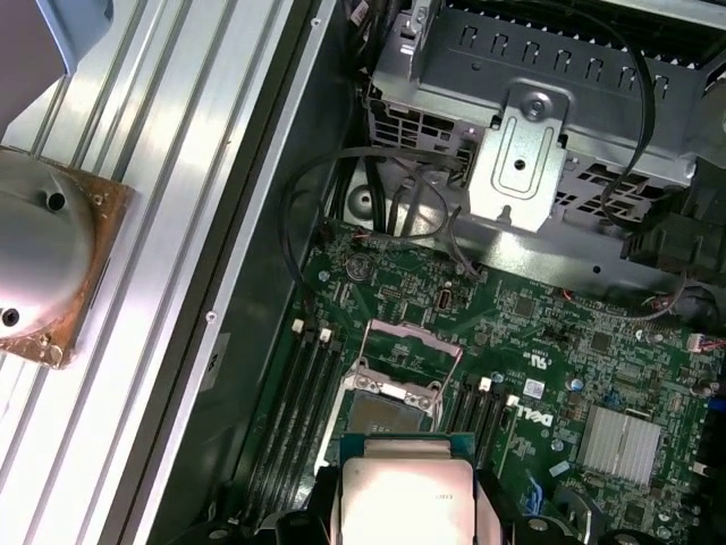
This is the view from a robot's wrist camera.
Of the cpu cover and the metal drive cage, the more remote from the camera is the cpu cover.
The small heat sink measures 4.9 cm across.
